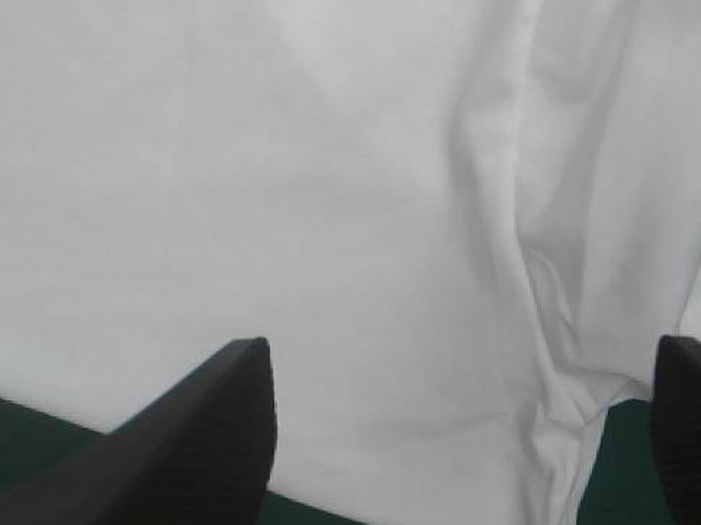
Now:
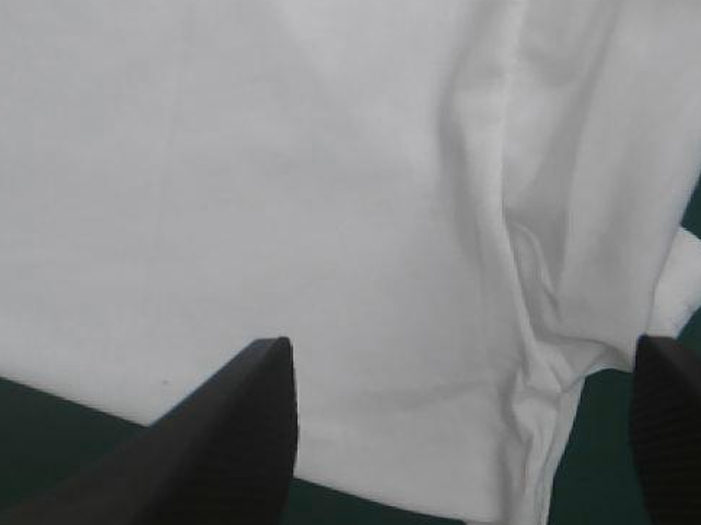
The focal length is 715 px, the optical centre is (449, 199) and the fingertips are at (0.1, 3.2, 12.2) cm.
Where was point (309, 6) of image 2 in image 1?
[311, 25]
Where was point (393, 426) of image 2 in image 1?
[409, 456]
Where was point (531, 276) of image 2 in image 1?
[549, 305]
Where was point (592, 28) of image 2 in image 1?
[606, 45]
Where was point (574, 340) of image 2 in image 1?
[595, 372]
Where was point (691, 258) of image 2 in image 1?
out of view
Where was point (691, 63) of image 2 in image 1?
out of view
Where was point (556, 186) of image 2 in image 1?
[573, 212]
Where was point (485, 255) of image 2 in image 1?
[500, 283]
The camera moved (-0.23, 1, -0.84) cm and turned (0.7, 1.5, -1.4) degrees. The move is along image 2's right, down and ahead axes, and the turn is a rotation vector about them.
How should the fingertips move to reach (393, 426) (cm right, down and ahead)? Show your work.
Match in image 1: (409, 456)
Lens distortion: small
Corrected for the turn = (409, 456) rotated by (-0.7, -1.5, 1.4) degrees = (384, 465)
Parallax in y = 465 - 426 = 39 px
Pixels from centre = 465 - 199 = 266 px
Depth = (focal length × move down - pixels from centre × move ahead) / parallax = (715 × 1 - 266 × (-0.84)) / 39 = (715 - (-223.44)) / 39 = 938.44 / 39 = 24.1 cm
Right of the camera = (x - centre x) × depth / focal length = (393 - 449) × 24.1 / 715 = -1.9 cm
Down from the camera = (y - centre y) × depth / focal length = (426 - 199) × 24.1 / 715 = 7.7 cm
From the fingertips = (right, down, depth) - fingertips = (-1.9, 7.7, 24.1) - (0.1, 3.2, 12.2) = (-2.0, 4.5, 11.9) cm
Would closing now pinch that exact spot? no
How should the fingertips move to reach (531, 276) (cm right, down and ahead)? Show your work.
Match in image 1: (549, 305)
Lens distortion: small
Corrected for the turn = (549, 305) rotated by (-0.7, -1.5, 1.4) degrees = (527, 316)
Parallax in y = 316 - 276 = 40 px
Pixels from centre = 316 - 199 = 117 px
Depth = (focal length × move down - pixels from centre × move ahead) / parallax = (715 × 1 - 117 × (-0.84)) / 40 = (715 - (-98.28)) / 40 = 813.28 / 40 = 20.3 cm
Right of the camera = (x - centre x) × depth / focal length = (531 - 449) × 20.3 / 715 = 2.3 cm
Down from the camera = (y - centre y) × depth / focal length = (276 - 199) × 20.3 / 715 = 2.2 cm
From the fingertips = (right, down, depth) - fingertips = (2.3, 2.2, 20.3) - (0.1, 3.2, 12.2) = (2.2, -1.0, 8.1) cm
Would closing now pinch that exact spot? no
